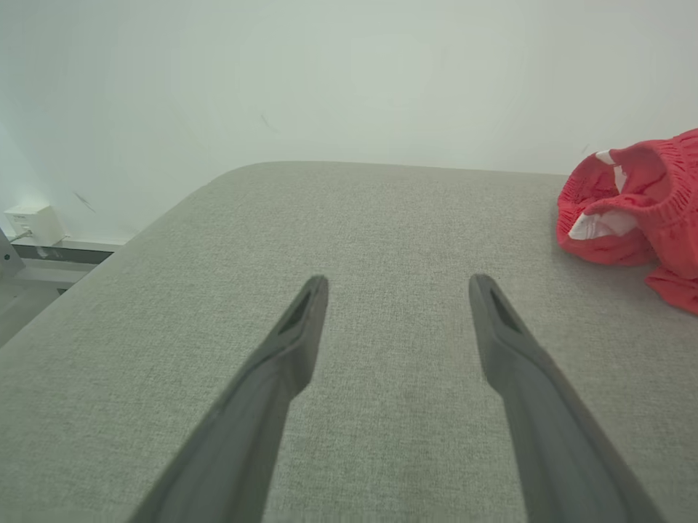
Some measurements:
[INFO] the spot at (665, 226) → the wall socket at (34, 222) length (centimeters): 107
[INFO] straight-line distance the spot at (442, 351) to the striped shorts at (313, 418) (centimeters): No striped shorts visible.
